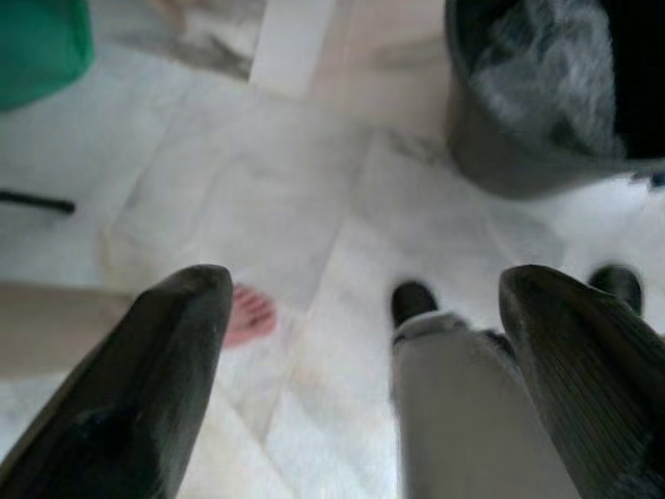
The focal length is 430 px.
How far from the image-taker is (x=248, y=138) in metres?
0.699

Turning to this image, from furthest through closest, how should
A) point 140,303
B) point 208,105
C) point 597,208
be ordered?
point 208,105 > point 597,208 > point 140,303

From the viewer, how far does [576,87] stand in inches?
17.21

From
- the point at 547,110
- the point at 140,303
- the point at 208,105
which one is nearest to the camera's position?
the point at 140,303

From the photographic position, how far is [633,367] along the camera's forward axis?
0.199 ft

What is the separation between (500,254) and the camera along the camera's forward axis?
62.2cm

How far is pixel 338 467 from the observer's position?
627 mm

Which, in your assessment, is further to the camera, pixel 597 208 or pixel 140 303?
pixel 597 208

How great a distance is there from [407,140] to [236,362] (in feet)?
1.442

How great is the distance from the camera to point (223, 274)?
0.322 ft

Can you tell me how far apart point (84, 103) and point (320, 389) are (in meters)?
0.705

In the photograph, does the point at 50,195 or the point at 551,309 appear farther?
the point at 50,195

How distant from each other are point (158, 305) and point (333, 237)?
59.1 cm

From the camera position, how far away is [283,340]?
0.657m

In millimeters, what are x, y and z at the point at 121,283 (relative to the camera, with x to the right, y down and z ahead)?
(-373, 59, 727)

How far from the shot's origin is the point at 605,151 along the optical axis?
1.467ft

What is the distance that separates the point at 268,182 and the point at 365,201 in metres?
0.161

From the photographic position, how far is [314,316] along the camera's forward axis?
0.653 metres

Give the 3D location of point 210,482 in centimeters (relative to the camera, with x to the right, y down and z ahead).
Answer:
(-19.7, 36.4, 65.6)

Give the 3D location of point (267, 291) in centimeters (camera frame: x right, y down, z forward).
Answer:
(-10.9, 6.7, 66.9)

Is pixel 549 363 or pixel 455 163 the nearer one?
pixel 549 363

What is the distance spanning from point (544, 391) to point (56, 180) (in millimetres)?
962

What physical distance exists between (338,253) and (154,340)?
595 millimetres
